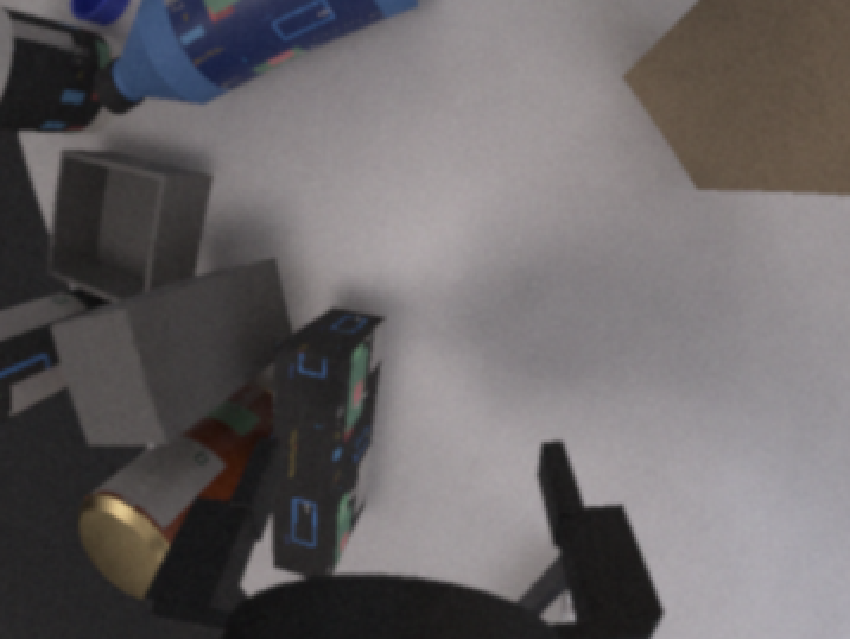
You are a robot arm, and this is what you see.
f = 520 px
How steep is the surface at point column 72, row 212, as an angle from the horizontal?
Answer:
90 deg
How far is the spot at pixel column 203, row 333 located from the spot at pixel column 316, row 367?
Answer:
4.8 centimeters
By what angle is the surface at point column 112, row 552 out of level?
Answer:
0 deg
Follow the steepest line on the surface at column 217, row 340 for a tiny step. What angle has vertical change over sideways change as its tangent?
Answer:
90 deg
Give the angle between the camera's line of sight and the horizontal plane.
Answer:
73 deg
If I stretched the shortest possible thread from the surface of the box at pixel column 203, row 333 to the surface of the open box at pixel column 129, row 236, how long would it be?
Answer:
1.0 centimeters
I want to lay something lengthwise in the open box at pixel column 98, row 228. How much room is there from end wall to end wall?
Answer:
7.6 centimeters
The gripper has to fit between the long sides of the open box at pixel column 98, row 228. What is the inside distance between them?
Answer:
6.6 centimeters
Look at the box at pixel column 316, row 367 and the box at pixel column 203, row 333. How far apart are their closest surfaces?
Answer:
1.9 centimeters
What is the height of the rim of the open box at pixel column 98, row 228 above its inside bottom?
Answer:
4.1 centimeters
